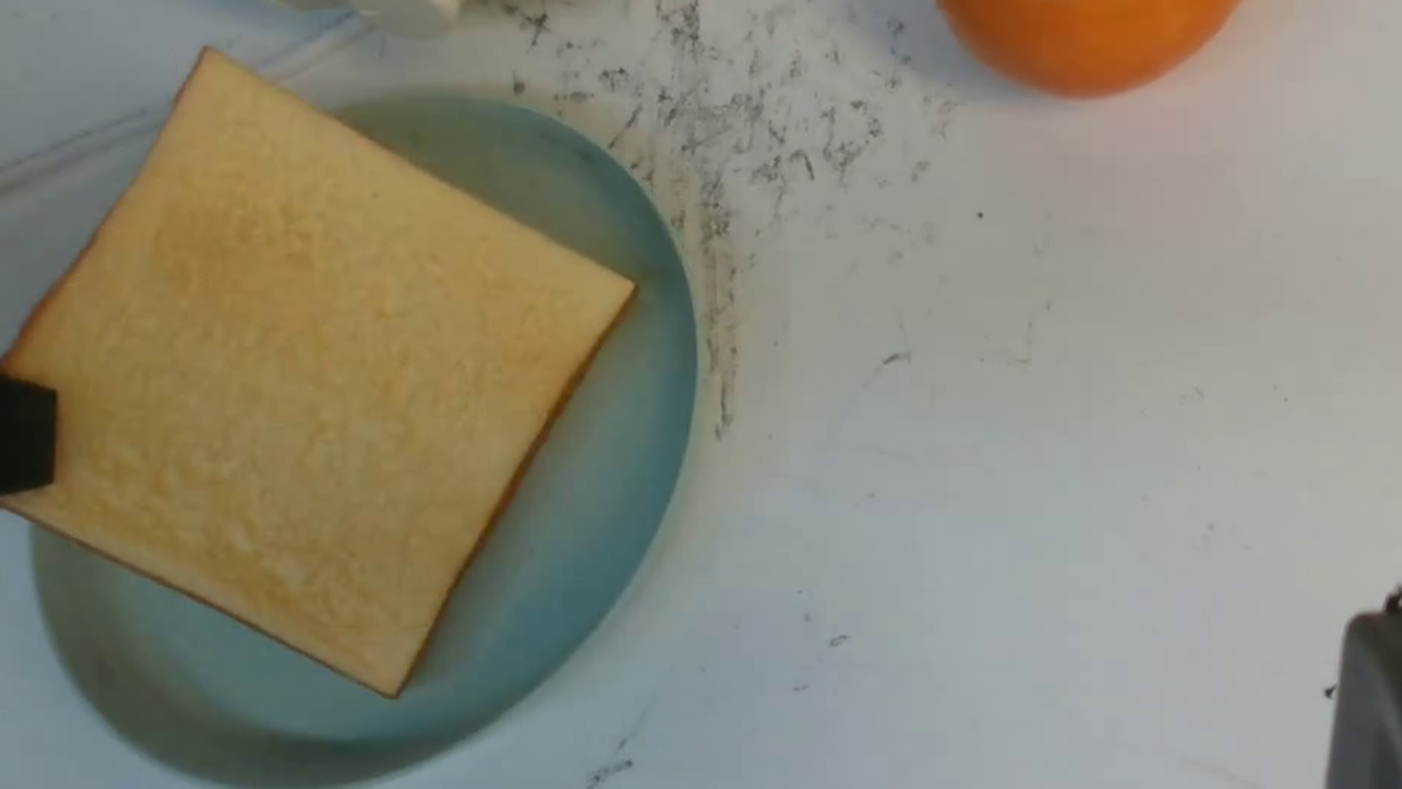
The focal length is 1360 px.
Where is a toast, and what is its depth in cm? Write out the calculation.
Position in the image: (310, 338)
Endpoints: (77, 261), (505, 499)
Apparent size = sqrt((505 - 77)^2 + (499 - 261)^2) = 490 px
Real size: about 12.1 cm
Distance from the camera = focal length * real size / apparent size = 1360 * 12.1 / 490 = 33.6 cm
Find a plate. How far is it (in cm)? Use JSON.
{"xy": [223, 702], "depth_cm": 35.6}
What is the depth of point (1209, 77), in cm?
35.4
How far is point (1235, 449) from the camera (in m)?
0.317
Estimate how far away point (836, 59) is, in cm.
38.5
